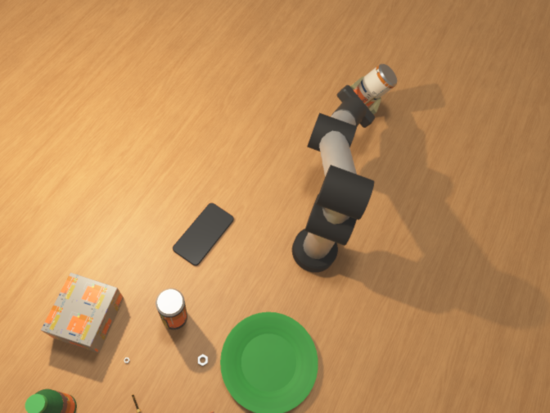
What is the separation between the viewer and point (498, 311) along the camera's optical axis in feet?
3.58

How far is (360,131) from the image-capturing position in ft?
4.15

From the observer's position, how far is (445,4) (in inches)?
60.09

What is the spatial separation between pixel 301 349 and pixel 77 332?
0.44 metres

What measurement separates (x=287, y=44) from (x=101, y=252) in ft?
2.56

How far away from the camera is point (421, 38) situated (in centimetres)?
144.5

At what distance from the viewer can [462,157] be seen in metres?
1.27

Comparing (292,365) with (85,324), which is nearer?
(85,324)

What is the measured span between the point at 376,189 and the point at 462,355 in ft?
1.41

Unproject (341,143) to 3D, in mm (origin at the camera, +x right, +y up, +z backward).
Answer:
(132, 124, -936)

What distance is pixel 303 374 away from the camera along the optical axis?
96.6 centimetres

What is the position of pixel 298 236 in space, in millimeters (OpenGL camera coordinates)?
(53, -68, -1071)

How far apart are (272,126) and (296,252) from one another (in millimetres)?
365

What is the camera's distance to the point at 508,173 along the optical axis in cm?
126.5

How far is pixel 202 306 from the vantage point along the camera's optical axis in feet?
3.32

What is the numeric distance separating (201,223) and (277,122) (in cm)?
35.2

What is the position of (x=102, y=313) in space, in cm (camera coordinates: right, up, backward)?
(-32.9, -20.4, -90.0)

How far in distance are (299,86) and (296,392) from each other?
790mm

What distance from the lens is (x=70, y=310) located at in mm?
895
